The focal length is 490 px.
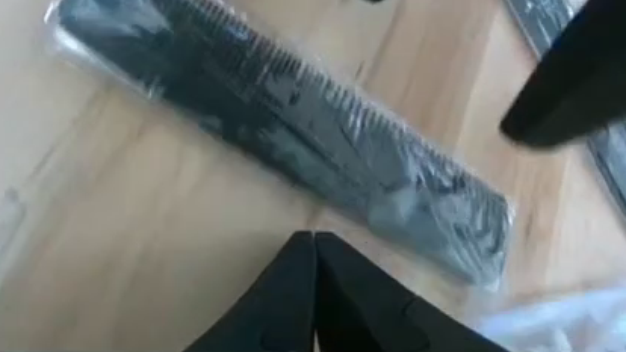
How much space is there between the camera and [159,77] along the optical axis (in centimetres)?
9.5

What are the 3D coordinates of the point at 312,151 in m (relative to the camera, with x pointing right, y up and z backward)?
(0.000, 0.005, -0.109)

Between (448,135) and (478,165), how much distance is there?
1.2 centimetres

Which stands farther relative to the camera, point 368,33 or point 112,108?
point 368,33

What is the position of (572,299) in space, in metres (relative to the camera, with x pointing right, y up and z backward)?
(0.071, -0.034, -0.141)

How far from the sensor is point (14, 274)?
79mm

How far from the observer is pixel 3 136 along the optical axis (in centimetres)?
8.3

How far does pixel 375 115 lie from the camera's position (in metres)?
0.120

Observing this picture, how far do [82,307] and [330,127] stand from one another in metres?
0.063

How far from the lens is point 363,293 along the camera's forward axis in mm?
76

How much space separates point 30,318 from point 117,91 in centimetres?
4.4

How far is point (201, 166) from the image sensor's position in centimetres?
10.0

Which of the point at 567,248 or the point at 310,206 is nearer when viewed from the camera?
the point at 310,206

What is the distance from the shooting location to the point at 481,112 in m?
0.143

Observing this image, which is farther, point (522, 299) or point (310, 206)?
point (522, 299)

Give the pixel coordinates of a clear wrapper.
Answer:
[278, 118]

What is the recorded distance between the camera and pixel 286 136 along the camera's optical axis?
106 millimetres
